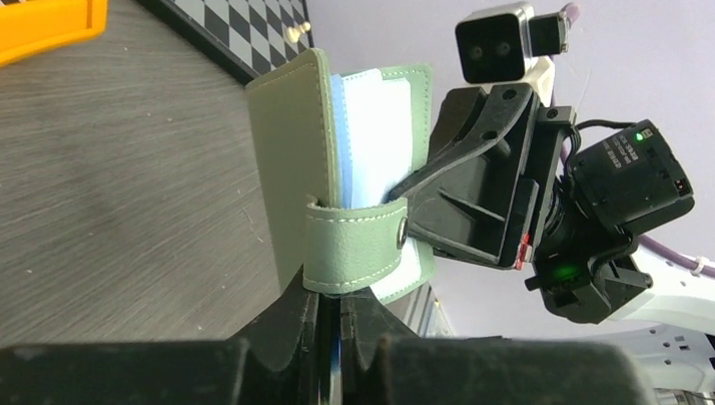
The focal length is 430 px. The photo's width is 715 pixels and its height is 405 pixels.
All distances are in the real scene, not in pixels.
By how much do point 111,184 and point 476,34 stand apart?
259mm

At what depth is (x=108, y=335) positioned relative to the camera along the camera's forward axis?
25.0cm

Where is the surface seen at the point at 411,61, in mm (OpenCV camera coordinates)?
(86, -231, 723)

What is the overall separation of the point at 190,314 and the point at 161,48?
241 millimetres

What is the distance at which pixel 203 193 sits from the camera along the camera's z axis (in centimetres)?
36.9

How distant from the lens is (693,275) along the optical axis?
36.2cm

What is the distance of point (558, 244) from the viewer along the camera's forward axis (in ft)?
1.03

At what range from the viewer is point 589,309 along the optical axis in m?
0.33

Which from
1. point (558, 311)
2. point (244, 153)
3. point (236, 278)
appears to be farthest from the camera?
point (244, 153)

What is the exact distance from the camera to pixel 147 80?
1.168 feet

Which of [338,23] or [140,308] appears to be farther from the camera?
[338,23]

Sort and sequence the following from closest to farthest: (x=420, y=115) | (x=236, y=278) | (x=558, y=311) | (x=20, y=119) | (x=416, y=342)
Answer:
1. (x=416, y=342)
2. (x=420, y=115)
3. (x=20, y=119)
4. (x=558, y=311)
5. (x=236, y=278)

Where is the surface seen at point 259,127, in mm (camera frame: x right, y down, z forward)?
(-35, -27, 154)

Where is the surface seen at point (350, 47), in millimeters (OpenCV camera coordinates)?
(-13, -262, 742)

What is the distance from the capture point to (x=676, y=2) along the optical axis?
619 millimetres

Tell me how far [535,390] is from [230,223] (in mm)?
378

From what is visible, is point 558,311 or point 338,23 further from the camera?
point 338,23

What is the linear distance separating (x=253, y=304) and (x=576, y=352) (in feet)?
1.20

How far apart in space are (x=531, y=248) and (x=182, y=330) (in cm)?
23.5

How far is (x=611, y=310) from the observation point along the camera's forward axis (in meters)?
0.35

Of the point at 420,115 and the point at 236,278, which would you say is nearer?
the point at 420,115

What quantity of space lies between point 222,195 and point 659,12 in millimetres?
643

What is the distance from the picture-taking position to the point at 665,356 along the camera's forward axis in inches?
17.64
